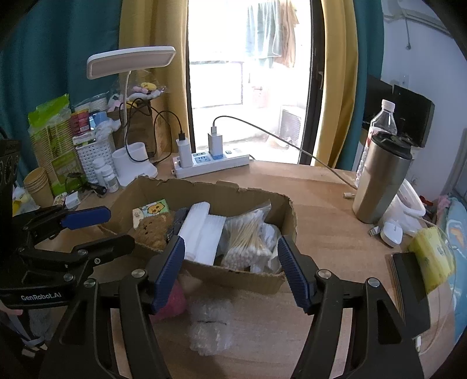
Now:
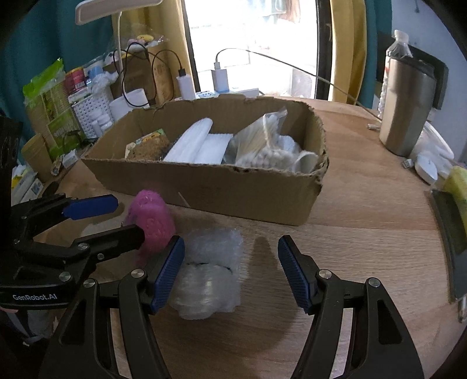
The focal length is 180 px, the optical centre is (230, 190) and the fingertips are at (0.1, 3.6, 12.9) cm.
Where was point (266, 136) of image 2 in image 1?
[252, 230]
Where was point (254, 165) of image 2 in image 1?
[242, 257]
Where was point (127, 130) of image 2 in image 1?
[133, 197]
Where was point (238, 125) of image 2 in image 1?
[230, 209]
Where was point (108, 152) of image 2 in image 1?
[117, 217]
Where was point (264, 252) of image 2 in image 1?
[246, 312]
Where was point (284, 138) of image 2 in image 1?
[267, 226]
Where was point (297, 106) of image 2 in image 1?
[280, 198]
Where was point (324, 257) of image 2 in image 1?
[288, 316]
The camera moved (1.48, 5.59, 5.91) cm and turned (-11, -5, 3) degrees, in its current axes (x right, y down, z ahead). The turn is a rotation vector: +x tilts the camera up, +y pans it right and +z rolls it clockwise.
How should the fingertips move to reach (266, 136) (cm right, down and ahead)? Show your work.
In image 1: (252, 230)
Lens distortion: too large to triangulate
Estimated depth ≈ 16.1 cm
Right of the camera ≈ 3.4 cm
Down from the camera ≈ -5.0 cm
Offset = (right, down, depth) - fingertips = (3.4, -5.0, 16.1) - (0.1, 3.6, 12.9) = (3.3, -8.6, 3.2) cm
Between the fingers? no
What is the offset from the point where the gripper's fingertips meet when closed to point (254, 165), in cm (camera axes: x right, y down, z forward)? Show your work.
In image 1: (242, 257)
Lens distortion: too large to triangulate
Estimated depth ≈ 14.3 cm
Right of the camera = (x - centre x) * depth / focal length = (254 - 230) * 14.3 / 180 = 1.9 cm
Down from the camera = (y - centre y) * depth / focal length = (165 - 190) * 14.3 / 180 = -2.0 cm
Offset = (right, down, depth) - fingertips = (1.9, -2.0, 14.3) - (0.1, 3.6, 12.9) = (1.8, -5.6, 1.4) cm
Between the fingers? no
